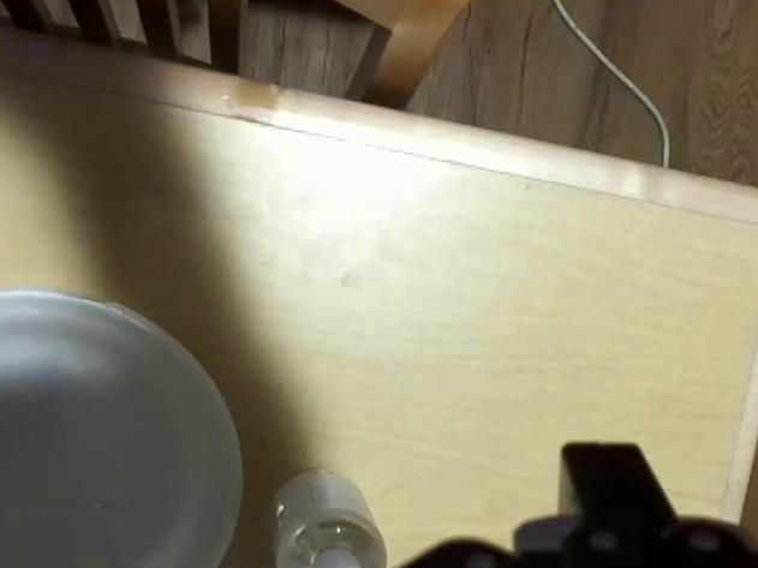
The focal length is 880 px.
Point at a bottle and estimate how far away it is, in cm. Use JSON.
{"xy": [328, 544], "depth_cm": 43.7}
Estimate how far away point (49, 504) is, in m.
0.509
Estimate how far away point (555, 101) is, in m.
1.343
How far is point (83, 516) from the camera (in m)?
0.515
